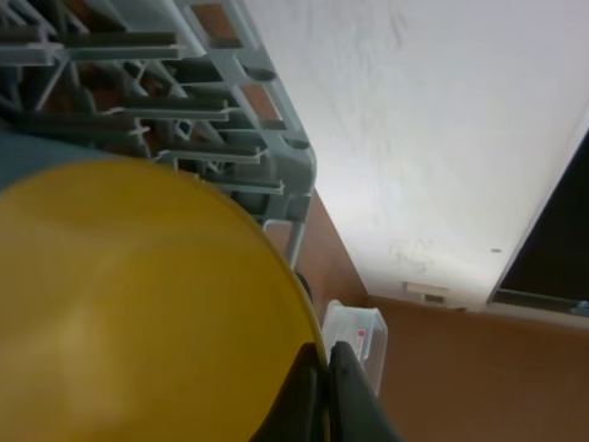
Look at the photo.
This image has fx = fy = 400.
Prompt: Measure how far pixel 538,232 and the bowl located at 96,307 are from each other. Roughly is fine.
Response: 79 cm.

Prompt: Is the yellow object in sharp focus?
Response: no, it's blurry

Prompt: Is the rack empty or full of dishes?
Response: mostly empty

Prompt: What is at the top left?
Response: a grey slatted rack

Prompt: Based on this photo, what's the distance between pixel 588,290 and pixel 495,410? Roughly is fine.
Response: 44 cm.

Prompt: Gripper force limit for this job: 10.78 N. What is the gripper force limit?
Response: 10.78 N

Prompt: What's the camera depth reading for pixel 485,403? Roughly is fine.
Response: 112 cm.

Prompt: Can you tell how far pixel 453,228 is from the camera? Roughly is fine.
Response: 73 cm.

